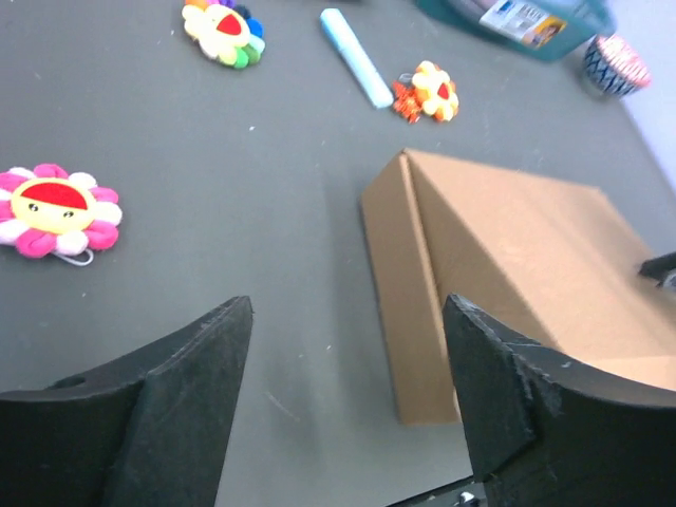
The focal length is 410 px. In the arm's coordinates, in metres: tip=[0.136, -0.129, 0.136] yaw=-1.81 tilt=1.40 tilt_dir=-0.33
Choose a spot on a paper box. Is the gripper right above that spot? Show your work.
Paper box: pixel (536, 248)
Spot straight below the gripper: (253, 377)
Error right in the image: about 0.149 m
Error up in the image: about 0.076 m
Image right, in the arm's axes = (cos(yaw), sin(yaw)) = (cos(-1.81), sin(-1.81)) = (-0.237, -0.972)
Image up, in the arm's axes = (-sin(yaw), cos(yaw)) = (0.972, -0.237)
Move = error right * image right + error up * image up = 0.149 * (-0.237, -0.972) + 0.076 * (0.972, -0.237) = (0.039, -0.163) m
Goal = tip + move = (0.136, -0.129) + (0.039, -0.163) = (0.175, -0.292) m
Length of the move = sqrt(0.039^2 + (-0.163)^2) = 0.168 m
Lined up (within 0.02 m)? 0.168 >= 0.02, so no
